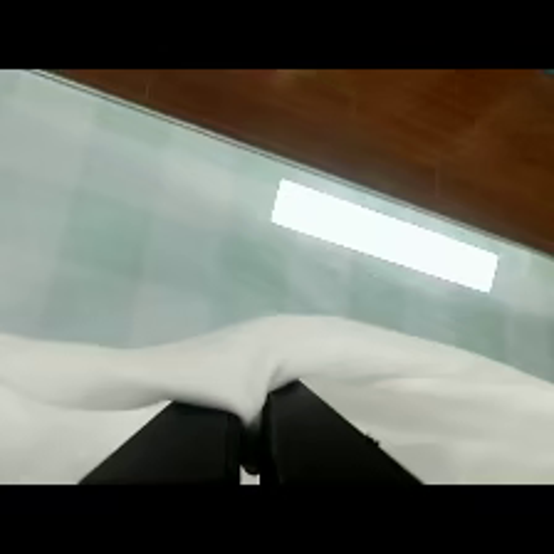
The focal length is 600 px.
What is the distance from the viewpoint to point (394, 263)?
360 mm

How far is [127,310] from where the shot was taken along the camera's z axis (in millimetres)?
279

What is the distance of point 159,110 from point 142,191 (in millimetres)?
55

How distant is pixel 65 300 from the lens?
26.8cm

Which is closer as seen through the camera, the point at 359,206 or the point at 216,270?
the point at 216,270

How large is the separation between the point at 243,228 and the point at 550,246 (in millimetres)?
249

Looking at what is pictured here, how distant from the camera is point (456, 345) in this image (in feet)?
1.17

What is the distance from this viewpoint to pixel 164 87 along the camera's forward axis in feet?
1.10

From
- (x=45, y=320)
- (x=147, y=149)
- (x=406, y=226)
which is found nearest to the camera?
(x=45, y=320)

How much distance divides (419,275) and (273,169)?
0.11m

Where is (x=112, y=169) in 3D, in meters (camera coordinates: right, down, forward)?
(-0.074, -0.060, 0.302)

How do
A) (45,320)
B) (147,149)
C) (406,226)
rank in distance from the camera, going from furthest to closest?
(406,226) > (147,149) > (45,320)

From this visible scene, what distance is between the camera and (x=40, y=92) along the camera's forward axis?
301mm

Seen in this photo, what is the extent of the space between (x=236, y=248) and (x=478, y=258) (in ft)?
0.57

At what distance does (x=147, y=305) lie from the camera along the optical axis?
11.17 inches

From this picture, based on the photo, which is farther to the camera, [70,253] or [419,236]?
[419,236]

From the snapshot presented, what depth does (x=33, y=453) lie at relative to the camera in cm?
23.7

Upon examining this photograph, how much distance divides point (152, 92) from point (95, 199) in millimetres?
79

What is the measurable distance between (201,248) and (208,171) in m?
0.05

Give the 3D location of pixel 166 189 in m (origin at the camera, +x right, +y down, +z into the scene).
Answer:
(-0.048, -0.051, 0.312)

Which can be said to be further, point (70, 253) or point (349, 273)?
point (349, 273)

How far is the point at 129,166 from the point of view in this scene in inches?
12.08

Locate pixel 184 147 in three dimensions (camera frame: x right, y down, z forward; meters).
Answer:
(-0.040, -0.077, 0.326)
